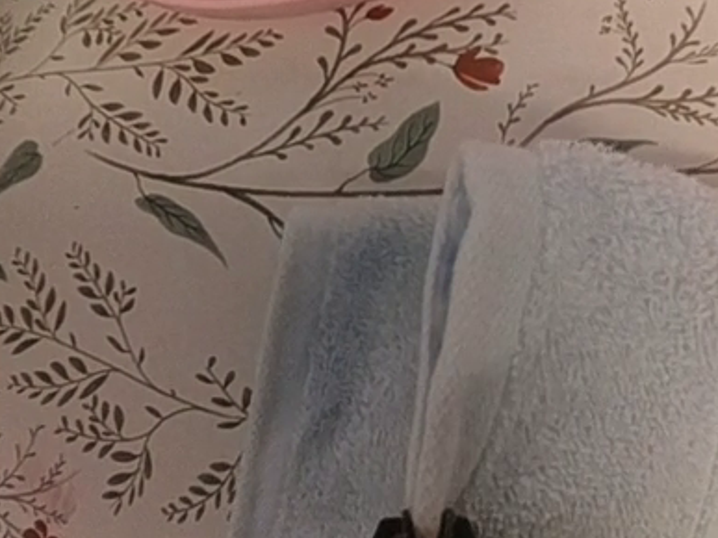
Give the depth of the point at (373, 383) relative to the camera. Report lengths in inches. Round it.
6in
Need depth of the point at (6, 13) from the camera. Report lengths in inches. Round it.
10in
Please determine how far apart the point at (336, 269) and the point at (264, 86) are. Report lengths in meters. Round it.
0.07m
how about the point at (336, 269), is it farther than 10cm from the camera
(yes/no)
yes
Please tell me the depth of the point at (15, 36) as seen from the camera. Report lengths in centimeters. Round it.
24cm
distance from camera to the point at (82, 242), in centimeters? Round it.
20cm
